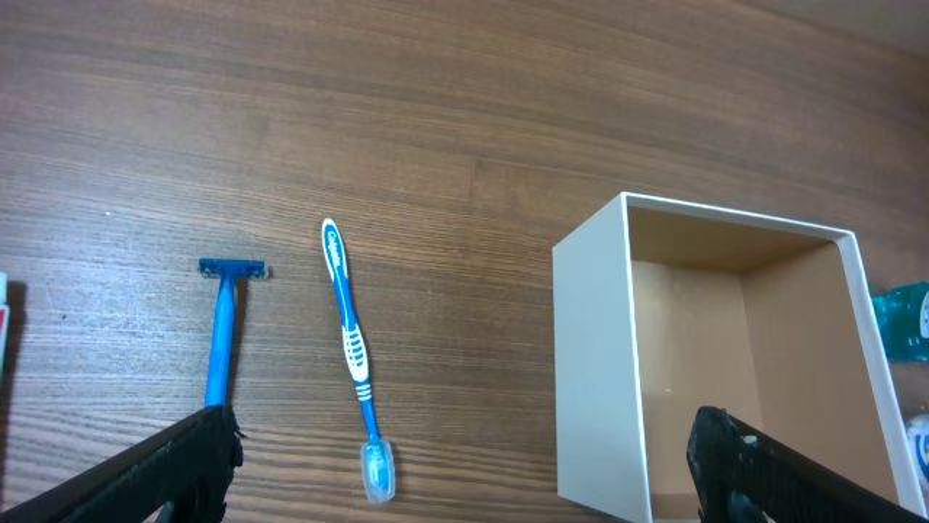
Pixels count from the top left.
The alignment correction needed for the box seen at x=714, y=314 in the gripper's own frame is 21.3 centimeters right and 14.2 centimeters down.
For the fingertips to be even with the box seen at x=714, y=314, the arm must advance 26.9 centimeters.
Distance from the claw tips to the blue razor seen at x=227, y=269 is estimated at 25.9 centimeters.
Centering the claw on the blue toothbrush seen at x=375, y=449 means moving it 5.4 centimeters left and 15.7 centimeters down.
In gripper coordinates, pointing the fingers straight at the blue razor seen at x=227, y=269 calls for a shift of 15.3 centimeters left and 6.5 centimeters down.
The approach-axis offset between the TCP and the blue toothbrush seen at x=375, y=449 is 13.7 centimeters.
